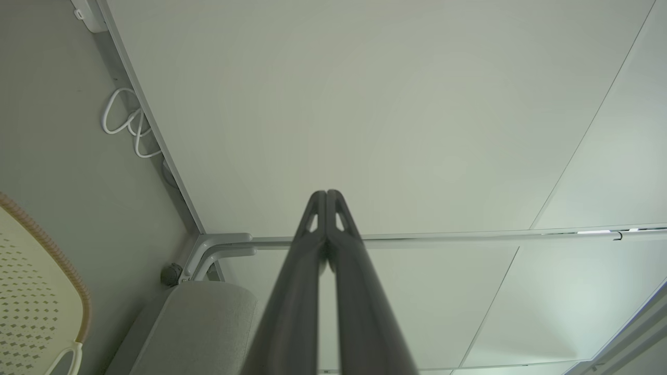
Depth to pixel x=504, y=15, please.

Roughly 54.2 centimetres.

What is the distance between the camera and pixel x=130, y=33?

54.7 centimetres or so.

How much extra depth does pixel x=595, y=334 have over pixel x=455, y=54?

73.3 centimetres behind.

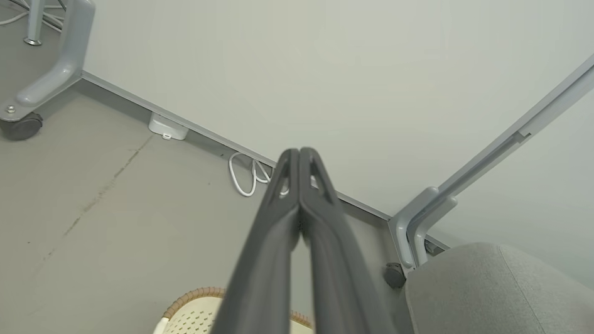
Depth to pixel x=27, y=99, please.

Roughly 57.0 centimetres.

What is the distance between the camera and pixel x=135, y=151?

72.0 centimetres or so.

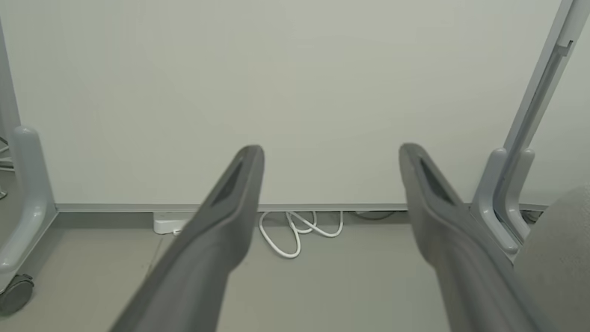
Depth to pixel x=63, y=229, please.

Roughly 83.4 centimetres.

What is the distance between the camera and pixel x=197, y=157?

75.1 centimetres or so.

